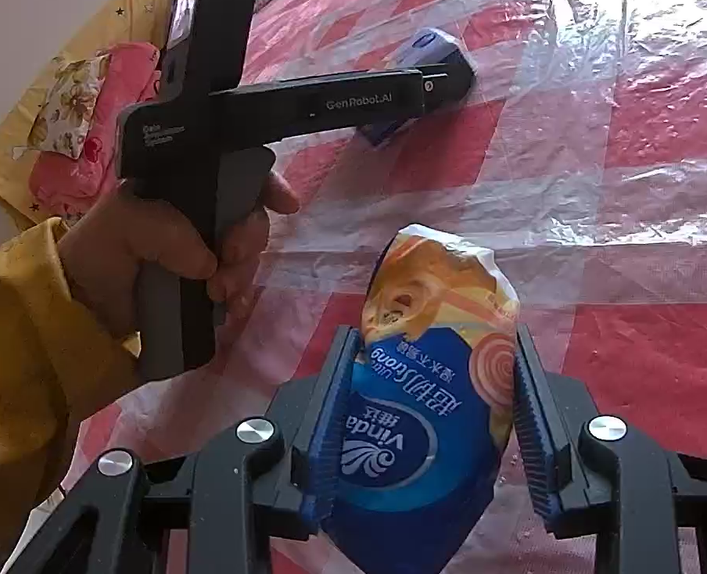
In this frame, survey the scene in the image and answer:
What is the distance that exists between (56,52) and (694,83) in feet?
8.013

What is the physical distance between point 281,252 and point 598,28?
0.681 ft

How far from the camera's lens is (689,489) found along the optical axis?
60 mm

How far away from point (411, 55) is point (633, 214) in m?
0.160

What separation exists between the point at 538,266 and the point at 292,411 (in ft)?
0.324

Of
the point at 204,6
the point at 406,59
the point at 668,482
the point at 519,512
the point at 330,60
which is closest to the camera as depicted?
the point at 668,482

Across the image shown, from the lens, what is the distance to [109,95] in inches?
58.77

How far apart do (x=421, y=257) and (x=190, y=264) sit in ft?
0.404

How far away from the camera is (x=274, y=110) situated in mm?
170

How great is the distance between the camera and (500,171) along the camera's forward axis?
7.34 inches

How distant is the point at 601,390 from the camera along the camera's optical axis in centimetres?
11.5

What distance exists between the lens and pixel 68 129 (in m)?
1.429

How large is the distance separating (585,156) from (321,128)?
102 millimetres

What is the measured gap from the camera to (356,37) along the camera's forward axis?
0.405 meters

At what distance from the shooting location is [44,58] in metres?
1.724

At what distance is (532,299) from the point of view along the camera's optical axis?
14.6cm

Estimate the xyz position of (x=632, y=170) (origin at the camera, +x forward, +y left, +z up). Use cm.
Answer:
(14.1, -9.4, 3.8)

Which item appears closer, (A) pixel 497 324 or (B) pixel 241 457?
(B) pixel 241 457

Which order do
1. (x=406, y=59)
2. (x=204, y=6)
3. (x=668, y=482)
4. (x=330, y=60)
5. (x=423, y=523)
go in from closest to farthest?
(x=668, y=482) < (x=423, y=523) < (x=204, y=6) < (x=406, y=59) < (x=330, y=60)

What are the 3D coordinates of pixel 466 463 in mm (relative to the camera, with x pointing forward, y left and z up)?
(91, -21, -36)

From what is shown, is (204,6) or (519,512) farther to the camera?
(204,6)

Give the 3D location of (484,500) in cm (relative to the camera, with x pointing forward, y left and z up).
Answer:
(9.5, -2.6, -4.7)

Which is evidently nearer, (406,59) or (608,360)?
(608,360)
